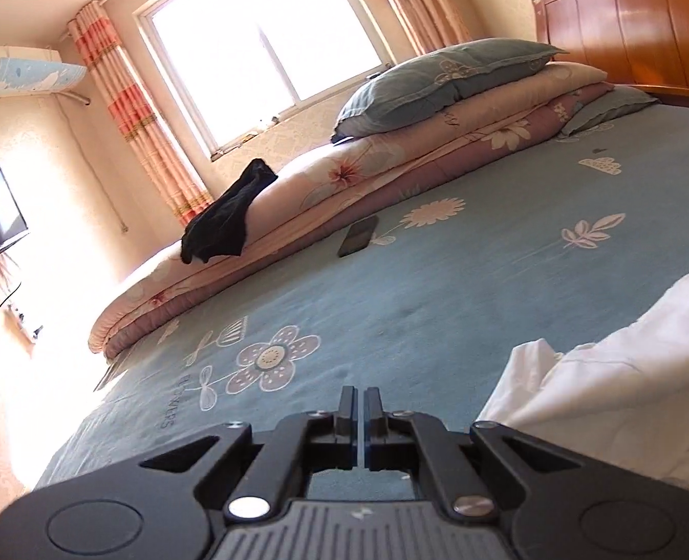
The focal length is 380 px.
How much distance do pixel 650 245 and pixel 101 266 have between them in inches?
101.19

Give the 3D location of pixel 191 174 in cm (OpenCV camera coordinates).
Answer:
(-104.9, -73.2, 239.5)

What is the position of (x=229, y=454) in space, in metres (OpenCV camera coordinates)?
(-0.027, 0.039, 0.078)

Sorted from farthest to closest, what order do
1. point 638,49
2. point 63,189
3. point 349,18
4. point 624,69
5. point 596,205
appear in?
point 349,18, point 63,189, point 624,69, point 638,49, point 596,205

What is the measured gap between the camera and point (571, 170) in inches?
25.99

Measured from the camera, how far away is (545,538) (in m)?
0.044

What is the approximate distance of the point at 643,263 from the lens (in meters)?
0.368

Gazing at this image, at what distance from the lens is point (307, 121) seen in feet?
7.784

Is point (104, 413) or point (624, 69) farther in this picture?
point (624, 69)

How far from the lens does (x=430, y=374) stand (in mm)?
381

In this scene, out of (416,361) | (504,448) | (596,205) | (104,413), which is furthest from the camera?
(104,413)

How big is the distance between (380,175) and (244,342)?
485mm

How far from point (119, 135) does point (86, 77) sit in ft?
1.835

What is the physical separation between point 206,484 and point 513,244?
54.5cm

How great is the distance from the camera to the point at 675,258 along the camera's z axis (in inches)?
13.55

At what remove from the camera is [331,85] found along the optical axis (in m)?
2.367

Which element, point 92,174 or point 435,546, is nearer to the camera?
point 435,546

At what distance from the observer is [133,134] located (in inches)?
85.84

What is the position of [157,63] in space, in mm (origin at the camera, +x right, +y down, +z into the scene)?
(-1309, -1527, 2119)

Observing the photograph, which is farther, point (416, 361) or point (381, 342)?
point (381, 342)

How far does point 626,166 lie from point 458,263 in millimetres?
451

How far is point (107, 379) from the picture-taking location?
2.342ft

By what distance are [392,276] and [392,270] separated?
0.020 m
